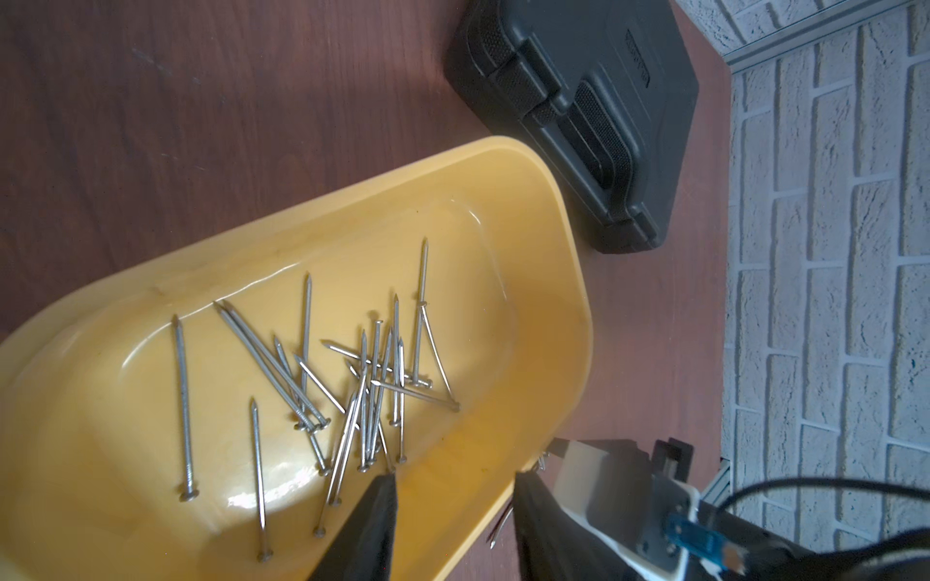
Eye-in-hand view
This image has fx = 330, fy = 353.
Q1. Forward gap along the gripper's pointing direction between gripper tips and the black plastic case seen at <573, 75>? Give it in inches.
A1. 6.9 inches.

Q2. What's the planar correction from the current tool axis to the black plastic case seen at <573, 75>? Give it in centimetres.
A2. Right: 7.1 centimetres, up: 11.3 centimetres.

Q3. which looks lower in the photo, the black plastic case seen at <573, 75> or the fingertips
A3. The fingertips.

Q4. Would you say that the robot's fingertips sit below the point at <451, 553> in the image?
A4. No.

